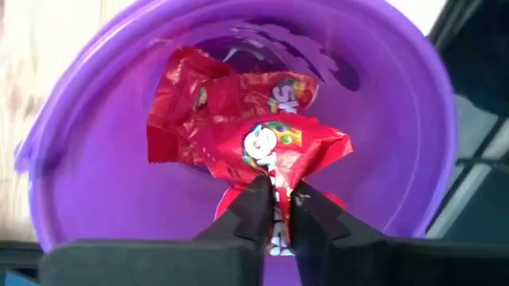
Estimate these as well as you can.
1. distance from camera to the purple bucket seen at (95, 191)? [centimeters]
9.3
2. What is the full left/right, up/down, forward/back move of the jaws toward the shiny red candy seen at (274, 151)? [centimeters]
left: 0.3 / up: 2.1 / back: 0.9
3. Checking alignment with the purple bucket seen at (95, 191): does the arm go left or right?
left
